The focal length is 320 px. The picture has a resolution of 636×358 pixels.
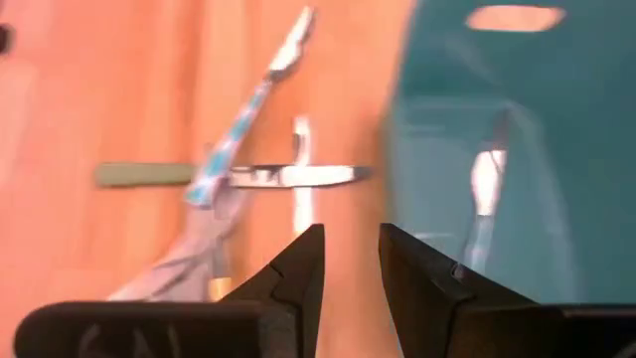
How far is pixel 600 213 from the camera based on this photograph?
24.9cm

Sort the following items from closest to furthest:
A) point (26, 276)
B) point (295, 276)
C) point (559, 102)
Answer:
point (295, 276)
point (26, 276)
point (559, 102)

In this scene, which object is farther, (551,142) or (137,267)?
(551,142)

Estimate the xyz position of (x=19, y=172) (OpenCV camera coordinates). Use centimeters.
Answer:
(-23.6, -0.6, 24.9)

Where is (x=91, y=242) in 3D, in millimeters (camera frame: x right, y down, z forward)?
(-171, 46, 238)

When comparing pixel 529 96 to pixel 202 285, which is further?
pixel 529 96

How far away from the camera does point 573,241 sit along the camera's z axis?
0.26 metres

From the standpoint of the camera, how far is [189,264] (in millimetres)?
237

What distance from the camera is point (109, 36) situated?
289mm

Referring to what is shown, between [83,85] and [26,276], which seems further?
[83,85]

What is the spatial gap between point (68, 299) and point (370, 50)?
31.9 centimetres

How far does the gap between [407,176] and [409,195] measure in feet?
0.05

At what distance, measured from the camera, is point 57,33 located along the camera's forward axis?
0.940ft

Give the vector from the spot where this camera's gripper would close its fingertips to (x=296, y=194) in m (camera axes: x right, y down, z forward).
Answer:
(-0.030, -0.007, 0.151)

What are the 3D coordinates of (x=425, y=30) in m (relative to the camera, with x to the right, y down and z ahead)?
(0.070, -0.100, 0.213)

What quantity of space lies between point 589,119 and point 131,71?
0.39 m

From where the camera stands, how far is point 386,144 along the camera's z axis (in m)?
0.28

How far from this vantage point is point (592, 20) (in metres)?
0.22

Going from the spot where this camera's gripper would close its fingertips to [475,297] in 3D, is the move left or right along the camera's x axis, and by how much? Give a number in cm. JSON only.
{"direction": "right", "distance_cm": 1.8}

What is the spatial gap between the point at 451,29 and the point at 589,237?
199 mm

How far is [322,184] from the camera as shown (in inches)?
10.38

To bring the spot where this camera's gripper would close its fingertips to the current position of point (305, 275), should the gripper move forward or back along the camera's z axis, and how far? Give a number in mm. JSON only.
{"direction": "back", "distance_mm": 41}

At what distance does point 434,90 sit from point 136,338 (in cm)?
29.4

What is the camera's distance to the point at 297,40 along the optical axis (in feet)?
0.99

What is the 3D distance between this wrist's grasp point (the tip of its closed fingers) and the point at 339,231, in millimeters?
147

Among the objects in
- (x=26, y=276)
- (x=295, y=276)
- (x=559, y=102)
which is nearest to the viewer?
(x=295, y=276)

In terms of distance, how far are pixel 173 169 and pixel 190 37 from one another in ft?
0.43
